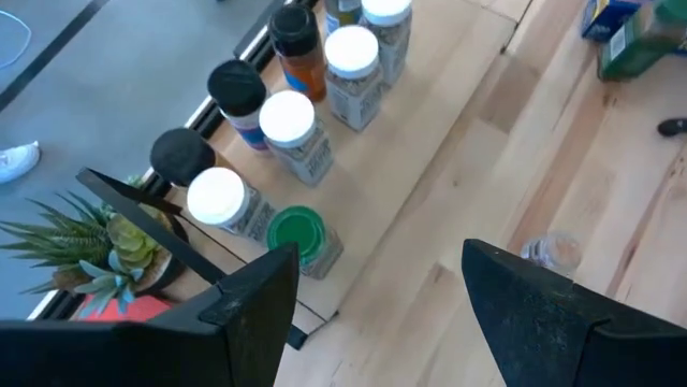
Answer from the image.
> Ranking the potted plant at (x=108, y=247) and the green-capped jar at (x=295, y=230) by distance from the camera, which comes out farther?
the potted plant
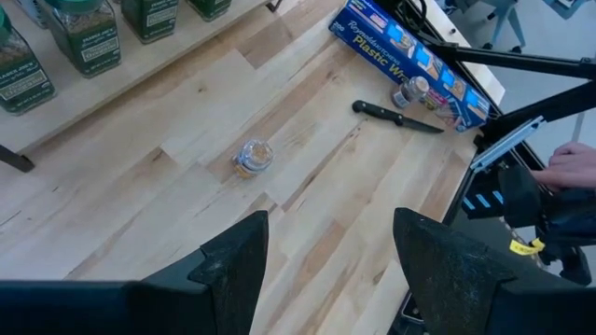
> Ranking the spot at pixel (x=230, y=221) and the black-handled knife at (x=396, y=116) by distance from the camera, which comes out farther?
the black-handled knife at (x=396, y=116)
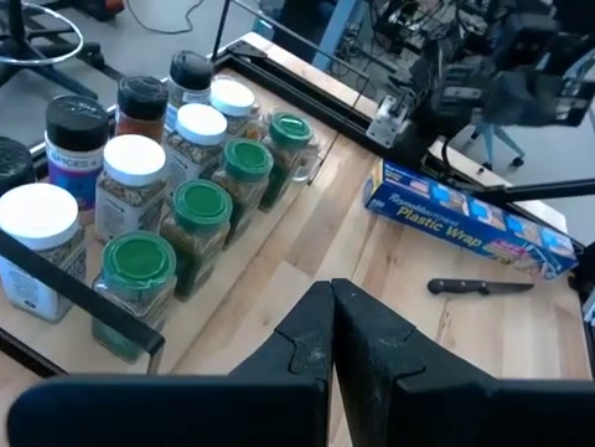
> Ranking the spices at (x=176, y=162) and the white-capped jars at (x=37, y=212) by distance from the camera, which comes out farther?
the spices
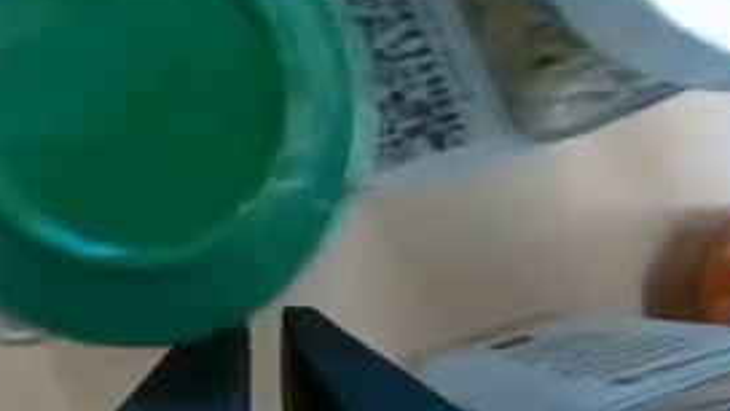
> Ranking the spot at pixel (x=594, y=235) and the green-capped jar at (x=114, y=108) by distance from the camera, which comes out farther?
the spot at pixel (x=594, y=235)
